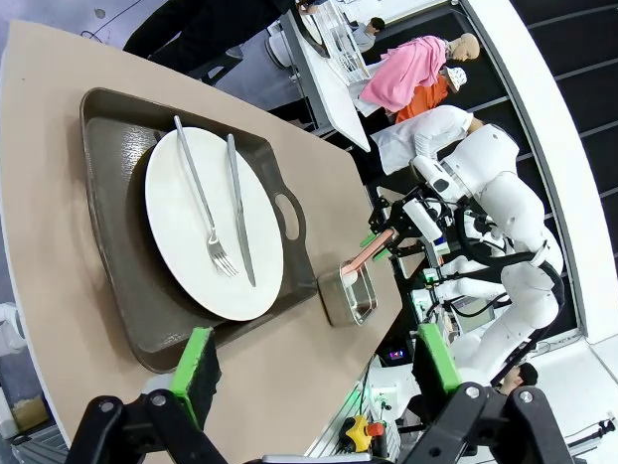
camera proximity the tray at (112, 239) vs the pan at (346, 294) - the tray
point (154, 314) depth from viewpoint - 12.9 inches
the plate at (188, 234) camera depth - 15.4 inches
